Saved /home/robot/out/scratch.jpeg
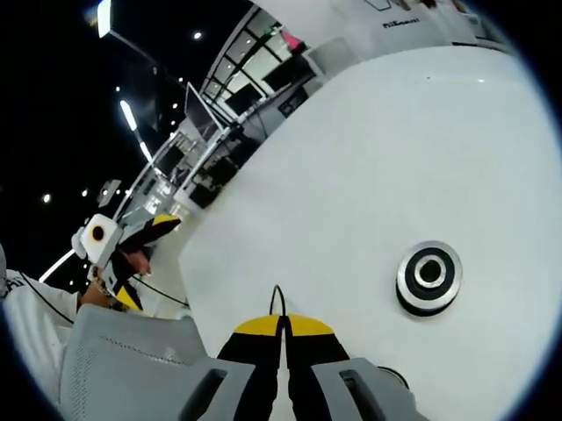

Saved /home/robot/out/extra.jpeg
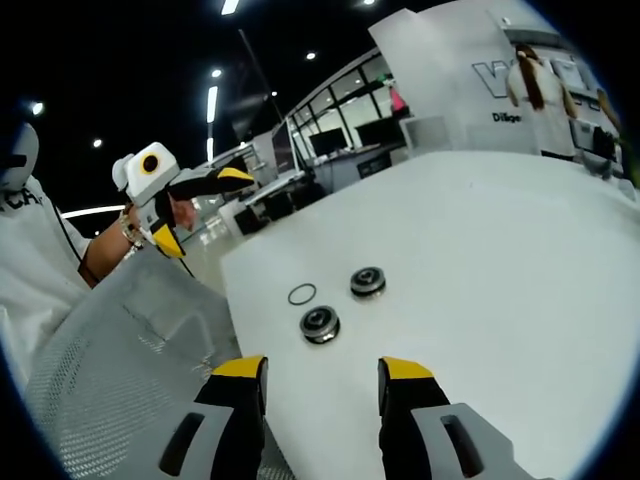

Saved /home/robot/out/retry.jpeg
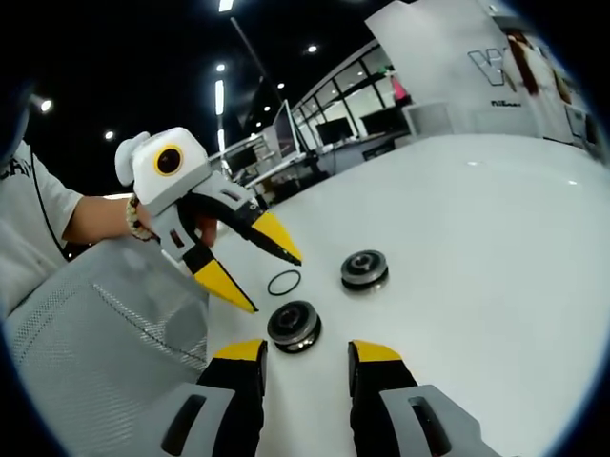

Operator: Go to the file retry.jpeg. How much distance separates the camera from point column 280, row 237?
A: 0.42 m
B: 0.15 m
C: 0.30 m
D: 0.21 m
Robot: B
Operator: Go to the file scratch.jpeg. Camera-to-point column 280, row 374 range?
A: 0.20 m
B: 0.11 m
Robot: B
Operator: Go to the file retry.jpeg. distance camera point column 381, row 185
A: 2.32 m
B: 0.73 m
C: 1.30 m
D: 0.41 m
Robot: D
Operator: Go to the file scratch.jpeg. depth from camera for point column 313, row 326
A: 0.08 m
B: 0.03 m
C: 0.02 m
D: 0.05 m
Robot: A
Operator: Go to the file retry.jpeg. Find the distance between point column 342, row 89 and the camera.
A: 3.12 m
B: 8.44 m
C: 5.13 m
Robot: A
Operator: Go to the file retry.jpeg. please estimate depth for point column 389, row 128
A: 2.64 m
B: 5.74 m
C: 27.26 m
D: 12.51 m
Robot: A
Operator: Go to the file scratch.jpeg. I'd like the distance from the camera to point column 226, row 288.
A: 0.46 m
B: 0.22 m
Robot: B
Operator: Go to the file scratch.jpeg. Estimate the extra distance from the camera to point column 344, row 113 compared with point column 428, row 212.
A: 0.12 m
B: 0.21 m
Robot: B
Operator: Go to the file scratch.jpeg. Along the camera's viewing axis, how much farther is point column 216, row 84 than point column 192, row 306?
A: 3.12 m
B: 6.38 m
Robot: A
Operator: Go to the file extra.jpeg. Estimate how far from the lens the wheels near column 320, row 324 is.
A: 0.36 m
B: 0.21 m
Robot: B
